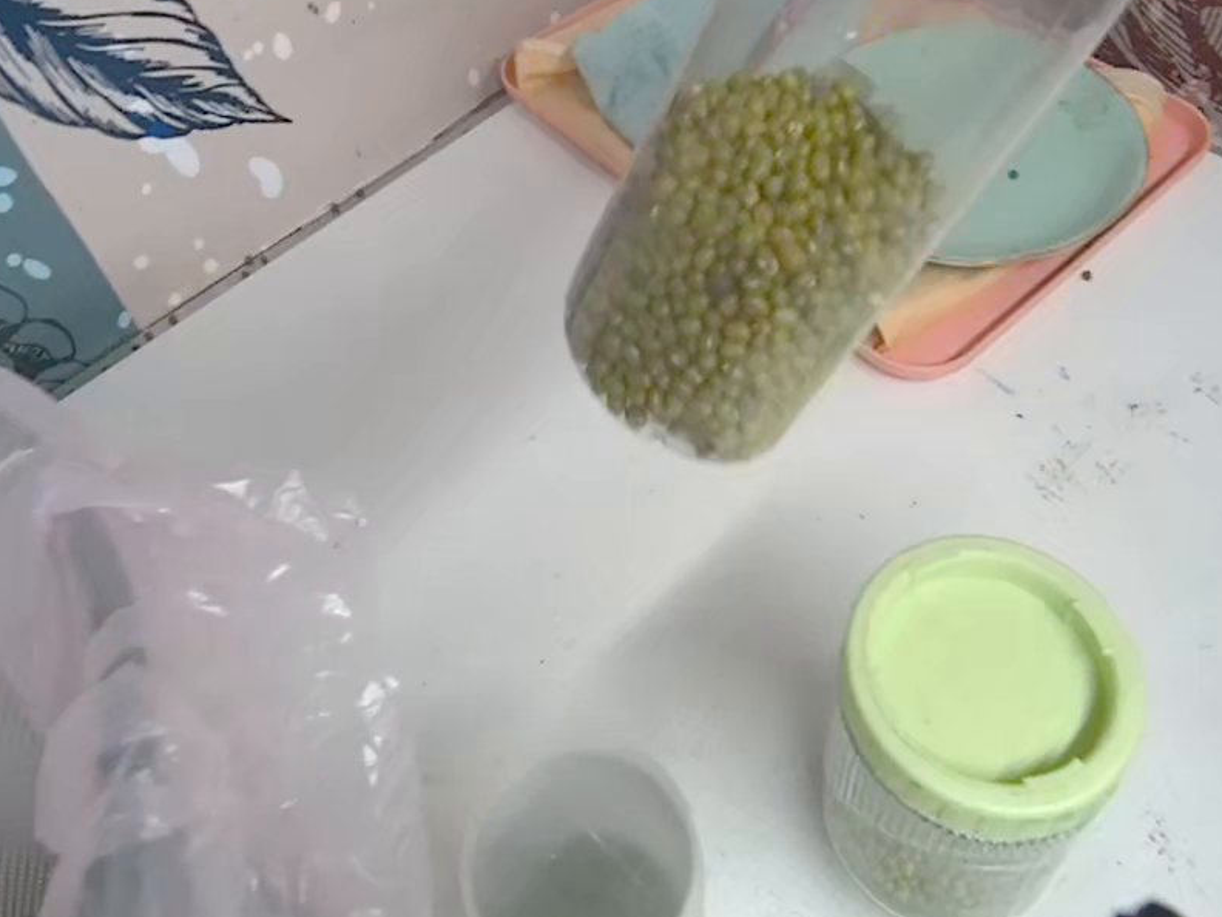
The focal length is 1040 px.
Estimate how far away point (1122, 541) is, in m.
0.461
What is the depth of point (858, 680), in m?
0.292
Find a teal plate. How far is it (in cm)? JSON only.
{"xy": [1074, 175], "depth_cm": 58.2}
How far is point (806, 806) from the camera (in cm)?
40.8
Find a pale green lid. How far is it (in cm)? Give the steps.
Position in the image: (992, 663)
Opposite edges: (994, 539), (994, 839)
Size in pixels = 839 - 539 = 300 px
True size ≈ 8.0 cm
Distance = focal length · true size / size in pixels = 1040 · 8.0 / 300 = 27.7 cm
